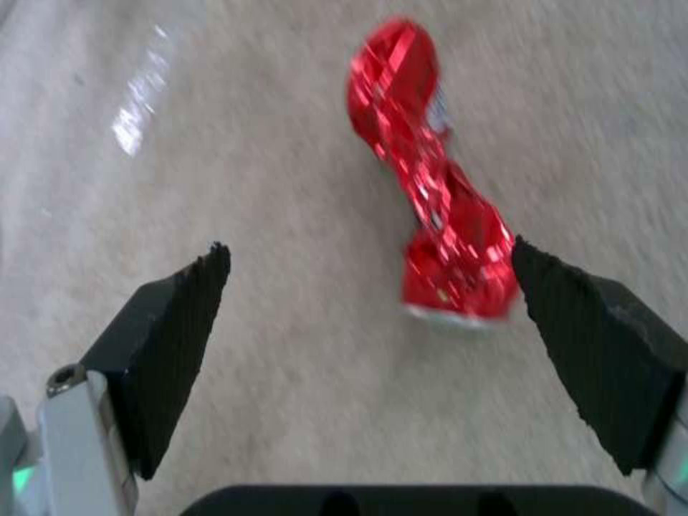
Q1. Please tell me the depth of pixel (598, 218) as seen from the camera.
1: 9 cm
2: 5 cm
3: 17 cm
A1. 3

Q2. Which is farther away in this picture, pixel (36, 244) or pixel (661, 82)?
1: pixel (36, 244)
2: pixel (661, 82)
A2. 1

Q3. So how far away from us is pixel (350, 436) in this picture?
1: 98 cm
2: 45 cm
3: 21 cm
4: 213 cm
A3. 3

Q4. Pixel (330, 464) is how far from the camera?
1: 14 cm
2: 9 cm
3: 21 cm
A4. 3

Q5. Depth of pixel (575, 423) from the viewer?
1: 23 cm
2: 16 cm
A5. 2

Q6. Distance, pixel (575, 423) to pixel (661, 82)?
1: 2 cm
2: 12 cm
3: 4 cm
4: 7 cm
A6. 2

